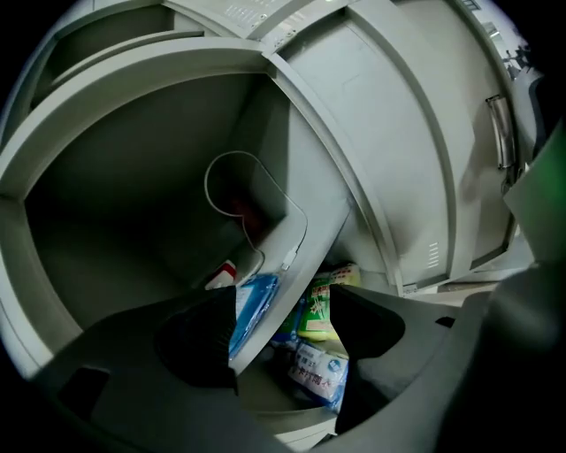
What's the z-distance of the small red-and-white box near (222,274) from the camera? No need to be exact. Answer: 221 millimeters
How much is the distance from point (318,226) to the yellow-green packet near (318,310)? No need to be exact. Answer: 182 millimeters
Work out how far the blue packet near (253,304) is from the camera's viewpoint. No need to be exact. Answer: 116 millimeters
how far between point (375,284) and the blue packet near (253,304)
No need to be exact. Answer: 280 millimeters
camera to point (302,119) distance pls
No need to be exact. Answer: 160 millimeters
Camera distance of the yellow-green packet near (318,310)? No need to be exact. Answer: 246 millimeters
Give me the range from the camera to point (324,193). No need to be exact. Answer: 231 millimeters
